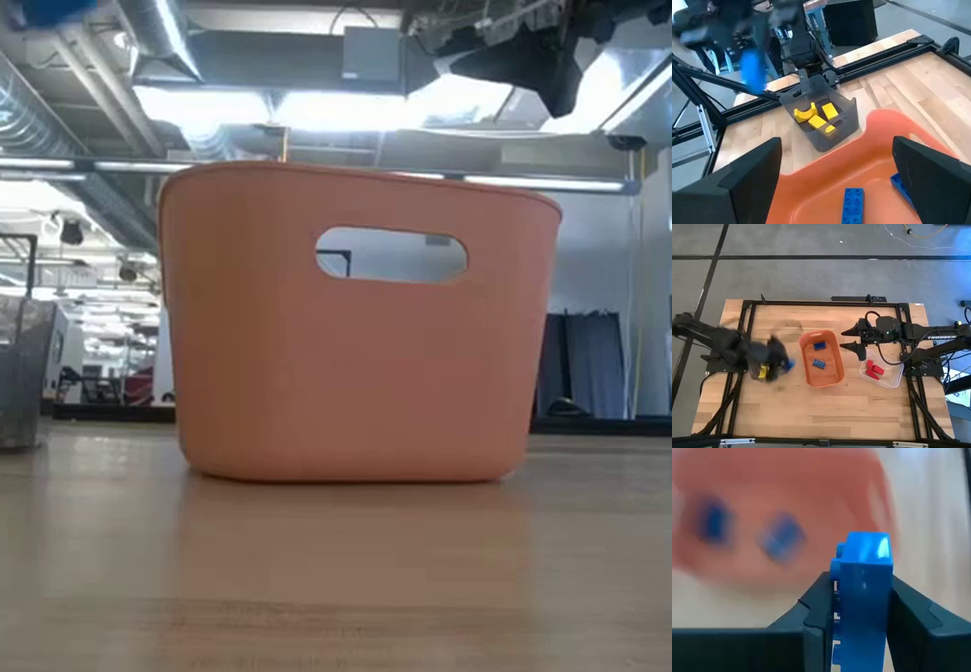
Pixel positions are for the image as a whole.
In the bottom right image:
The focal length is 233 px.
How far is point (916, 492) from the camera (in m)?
0.457
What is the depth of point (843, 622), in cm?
8.8
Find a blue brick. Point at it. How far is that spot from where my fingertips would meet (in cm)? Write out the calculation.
Where the fingertips would meet: pixel (857, 586), depth ≈ 11.0 cm
Blue brick: pixel (860, 583), depth ≈ 8.2 cm
Forward = object depth - fingertip depth = 8.2 - 11.0 = -2.8 cm
Right of the fingertips ≈ -0.1 cm
Down from the fingertips ≈ -0.6 cm
Total distance = √(forward² + right² + down²) = √((-2.8)² + (-0.1)² + (-0.6)²) = 2.9 cm
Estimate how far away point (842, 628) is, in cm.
8.9
